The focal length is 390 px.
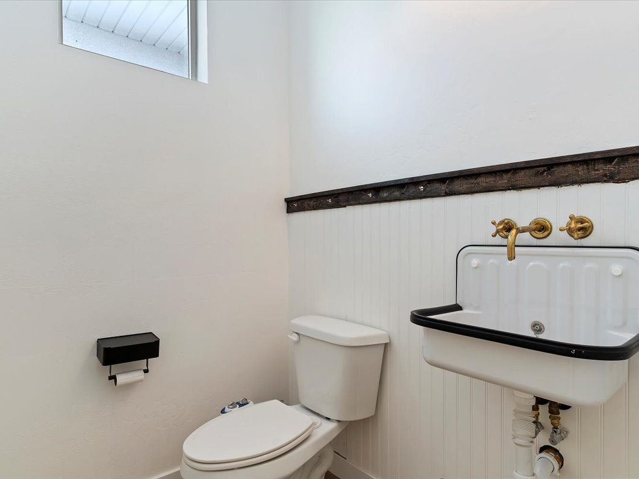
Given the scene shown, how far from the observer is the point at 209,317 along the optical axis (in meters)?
1.86

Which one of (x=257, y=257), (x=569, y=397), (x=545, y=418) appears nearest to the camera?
(x=569, y=397)

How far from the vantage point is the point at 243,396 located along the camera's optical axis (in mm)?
1963

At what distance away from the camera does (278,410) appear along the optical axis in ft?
5.09

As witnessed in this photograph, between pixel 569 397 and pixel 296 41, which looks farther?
pixel 296 41

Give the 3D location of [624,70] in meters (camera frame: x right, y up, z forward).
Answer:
(0.79, 0.44, 1.03)

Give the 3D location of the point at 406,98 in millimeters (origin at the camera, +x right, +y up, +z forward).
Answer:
(342, 553, 1542)

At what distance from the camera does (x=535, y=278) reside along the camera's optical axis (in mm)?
1150

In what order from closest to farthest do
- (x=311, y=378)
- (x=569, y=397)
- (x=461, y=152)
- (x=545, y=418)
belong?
(x=569, y=397), (x=545, y=418), (x=461, y=152), (x=311, y=378)

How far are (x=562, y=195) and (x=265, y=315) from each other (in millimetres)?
1442

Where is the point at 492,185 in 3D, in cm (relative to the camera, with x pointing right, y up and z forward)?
(55, 17, 127)

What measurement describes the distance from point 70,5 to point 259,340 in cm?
170

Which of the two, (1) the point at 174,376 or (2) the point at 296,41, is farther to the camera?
(2) the point at 296,41

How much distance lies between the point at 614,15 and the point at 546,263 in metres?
0.68

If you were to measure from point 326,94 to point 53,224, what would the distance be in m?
1.31

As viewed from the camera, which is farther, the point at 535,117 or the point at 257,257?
the point at 257,257

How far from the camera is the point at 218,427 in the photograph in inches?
55.8

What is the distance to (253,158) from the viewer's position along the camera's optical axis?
2024mm

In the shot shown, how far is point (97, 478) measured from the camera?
1.56 metres

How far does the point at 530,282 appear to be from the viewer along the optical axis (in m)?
1.16

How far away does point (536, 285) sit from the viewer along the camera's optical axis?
1.15 meters

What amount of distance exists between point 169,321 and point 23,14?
1307mm

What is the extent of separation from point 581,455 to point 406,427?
0.60 meters
